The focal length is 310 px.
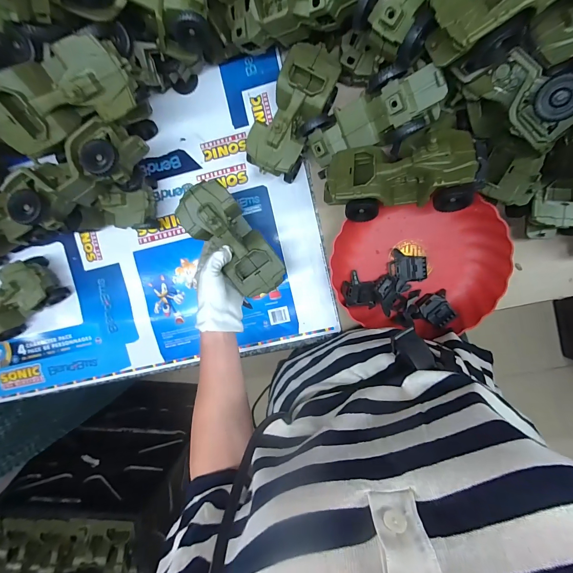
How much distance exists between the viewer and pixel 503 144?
402 mm

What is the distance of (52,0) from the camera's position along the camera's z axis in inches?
12.06

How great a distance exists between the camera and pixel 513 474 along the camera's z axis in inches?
7.07

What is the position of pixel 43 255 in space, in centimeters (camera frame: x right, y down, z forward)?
(-43.4, -5.5, 54.7)

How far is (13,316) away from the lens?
52.5 centimetres

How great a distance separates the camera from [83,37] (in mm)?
319

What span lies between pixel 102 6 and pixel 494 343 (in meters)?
1.668

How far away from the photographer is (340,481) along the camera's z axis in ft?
0.689

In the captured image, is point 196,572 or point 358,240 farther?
point 358,240

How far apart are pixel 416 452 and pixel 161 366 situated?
0.472 m

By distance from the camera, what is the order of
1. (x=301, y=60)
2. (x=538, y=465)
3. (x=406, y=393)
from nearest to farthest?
(x=538, y=465) → (x=406, y=393) → (x=301, y=60)

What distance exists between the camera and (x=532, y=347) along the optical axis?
4.129 ft

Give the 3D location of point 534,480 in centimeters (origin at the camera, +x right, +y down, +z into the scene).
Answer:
(14.1, 11.1, 17.5)

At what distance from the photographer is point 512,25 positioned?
296 millimetres

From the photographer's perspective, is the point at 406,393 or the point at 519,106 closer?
the point at 406,393

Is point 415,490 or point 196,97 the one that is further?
point 196,97

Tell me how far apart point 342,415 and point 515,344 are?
1395mm

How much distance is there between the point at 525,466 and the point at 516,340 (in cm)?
141.0

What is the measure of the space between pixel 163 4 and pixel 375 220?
0.386 m

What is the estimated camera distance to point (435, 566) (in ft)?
0.513

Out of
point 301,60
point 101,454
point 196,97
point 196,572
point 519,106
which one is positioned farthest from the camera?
point 101,454

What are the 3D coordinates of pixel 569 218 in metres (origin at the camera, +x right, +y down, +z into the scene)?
(0.380, -0.091, 0.412)

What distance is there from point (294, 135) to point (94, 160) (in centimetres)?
27.3
